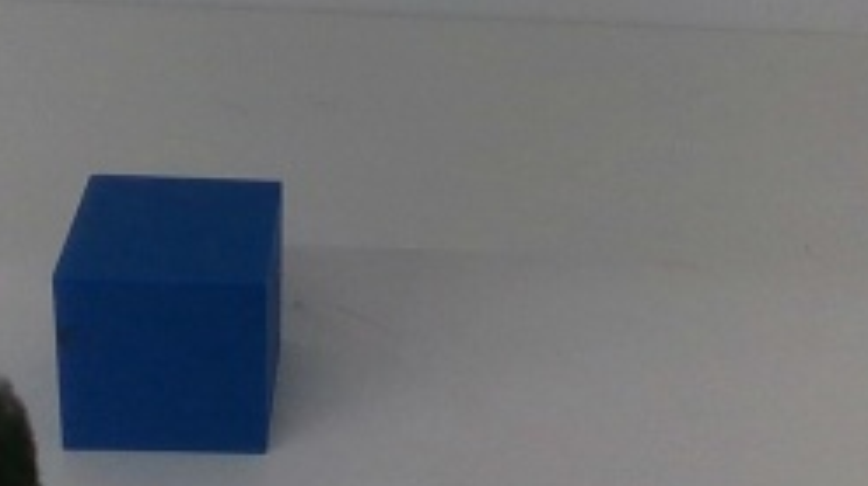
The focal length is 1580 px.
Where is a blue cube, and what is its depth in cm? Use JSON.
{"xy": [169, 270], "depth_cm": 37.4}
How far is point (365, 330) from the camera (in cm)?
44.8
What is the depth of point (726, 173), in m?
0.547
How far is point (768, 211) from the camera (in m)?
0.524
